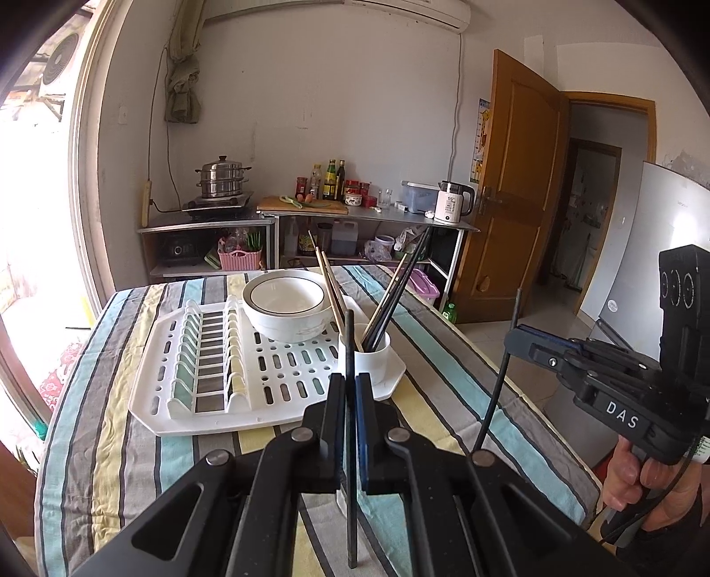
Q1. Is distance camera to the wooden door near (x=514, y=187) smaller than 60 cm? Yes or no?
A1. No.

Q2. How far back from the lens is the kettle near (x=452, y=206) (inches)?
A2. Approximately 51.9 in.

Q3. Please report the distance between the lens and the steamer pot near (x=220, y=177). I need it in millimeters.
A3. Approximately 1140 mm.

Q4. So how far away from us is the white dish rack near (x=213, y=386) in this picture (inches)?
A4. It's roughly 12.9 in from the lens.

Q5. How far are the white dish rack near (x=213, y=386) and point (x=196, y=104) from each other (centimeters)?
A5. Approximately 170.7 cm.

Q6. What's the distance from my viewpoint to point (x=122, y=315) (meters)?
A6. Roughly 0.429 m from the viewpoint.

